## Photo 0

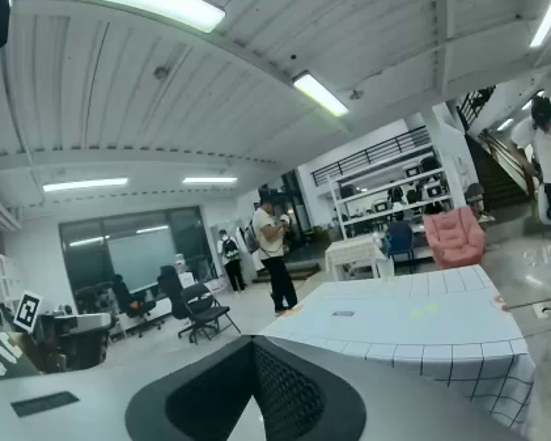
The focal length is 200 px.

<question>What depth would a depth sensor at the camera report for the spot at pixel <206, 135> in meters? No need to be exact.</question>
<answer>2.9</answer>
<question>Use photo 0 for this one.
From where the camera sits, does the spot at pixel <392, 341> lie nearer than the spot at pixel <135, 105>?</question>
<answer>yes</answer>
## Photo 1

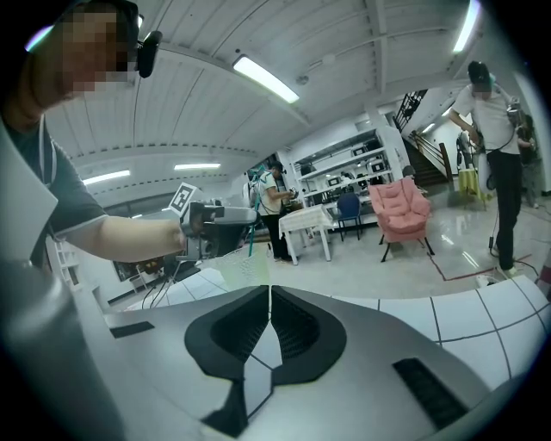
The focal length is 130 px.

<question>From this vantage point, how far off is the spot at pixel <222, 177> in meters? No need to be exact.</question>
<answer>5.1</answer>
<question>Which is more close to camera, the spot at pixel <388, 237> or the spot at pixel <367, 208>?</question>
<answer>spot at pixel <388, 237></answer>
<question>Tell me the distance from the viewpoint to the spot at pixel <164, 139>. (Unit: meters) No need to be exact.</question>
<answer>1.9</answer>
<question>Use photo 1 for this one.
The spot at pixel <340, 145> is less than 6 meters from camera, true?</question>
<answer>yes</answer>
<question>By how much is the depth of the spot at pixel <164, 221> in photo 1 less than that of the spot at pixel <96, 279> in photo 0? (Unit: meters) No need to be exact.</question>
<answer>3.0</answer>
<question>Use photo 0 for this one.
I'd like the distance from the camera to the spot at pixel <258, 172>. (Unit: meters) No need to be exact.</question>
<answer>5.2</answer>
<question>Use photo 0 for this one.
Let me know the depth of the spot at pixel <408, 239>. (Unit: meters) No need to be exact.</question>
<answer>2.9</answer>
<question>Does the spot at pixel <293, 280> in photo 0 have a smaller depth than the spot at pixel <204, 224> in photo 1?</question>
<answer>no</answer>
